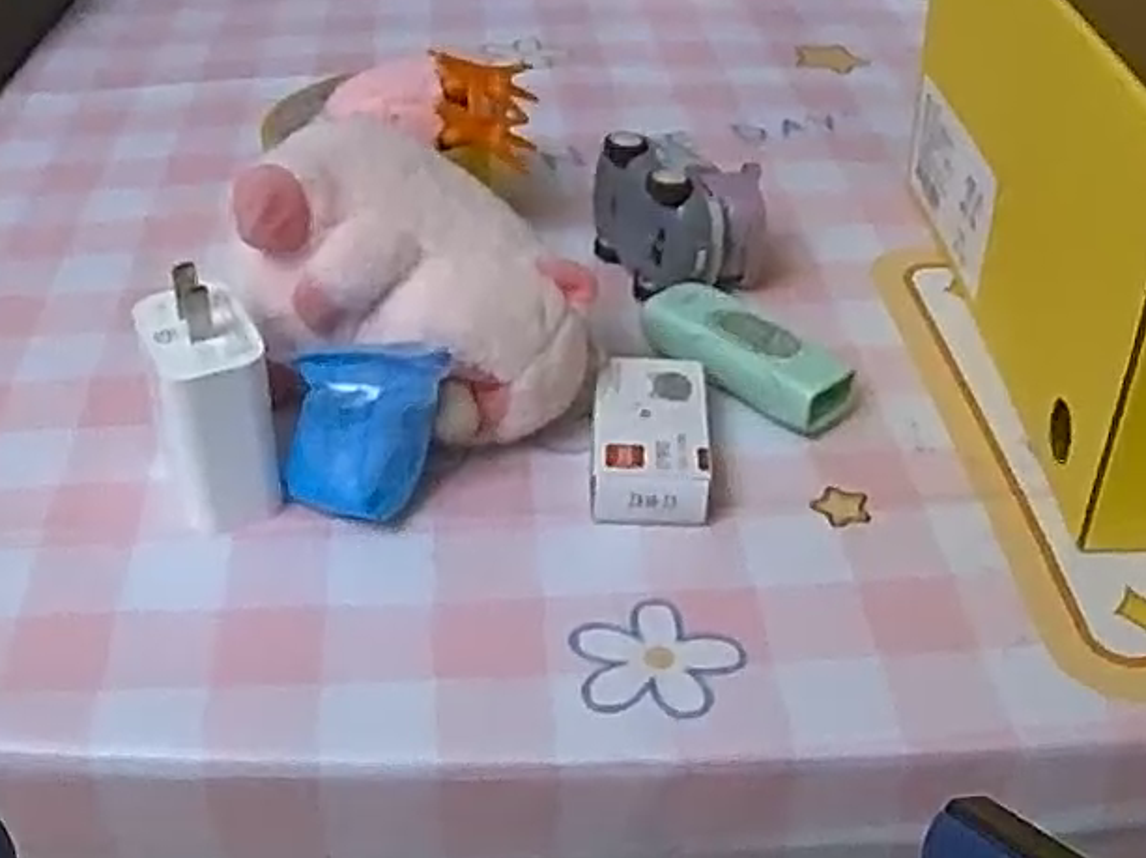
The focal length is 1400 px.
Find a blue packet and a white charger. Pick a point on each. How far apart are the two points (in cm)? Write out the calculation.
Blue packet: at (363, 432), depth ≈ 35.8 cm
White charger: at (204, 404), depth ≈ 34.7 cm
Offset in the image plane ≈ 4.0 cm
Depth offset = 35.8 − 34.7 = 1.1 cm
Straight-line distance = √(offset in the image plane² + depth offset²) = √(4.0² + 1.1²) = 4.1 cm
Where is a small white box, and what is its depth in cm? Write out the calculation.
Location: (653, 442)
Edges: (589, 442), (713, 442)
Size in pixels = 713 − 589 = 124 px
Real size ≈ 3.3 cm
Depth = focal length × real size ÷ size in pixels = 1400 × 3.3 ÷ 124 = 37.3 cm
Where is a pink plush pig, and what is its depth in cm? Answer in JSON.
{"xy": [415, 255], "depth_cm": 36.9}
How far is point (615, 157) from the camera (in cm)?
45.6
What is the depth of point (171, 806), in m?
0.317
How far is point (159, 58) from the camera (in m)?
0.646
